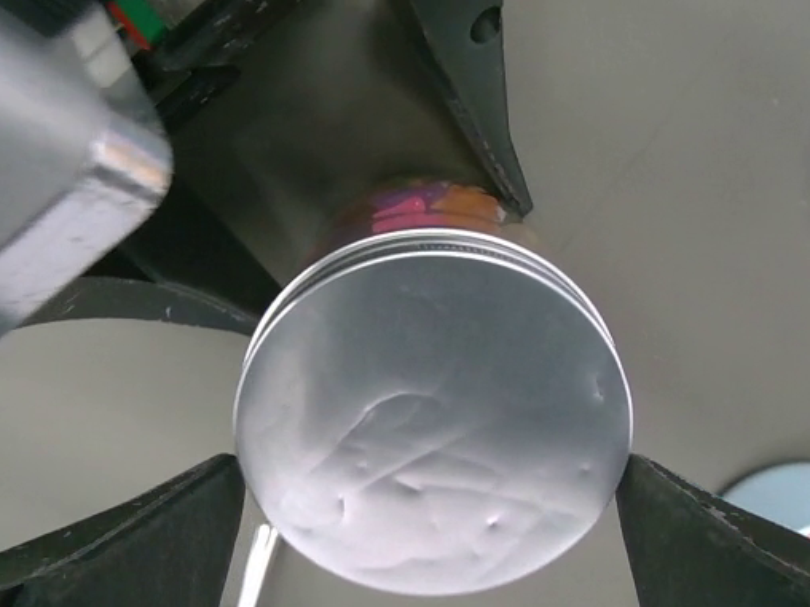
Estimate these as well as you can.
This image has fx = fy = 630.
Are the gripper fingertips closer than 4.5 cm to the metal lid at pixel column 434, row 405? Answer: yes
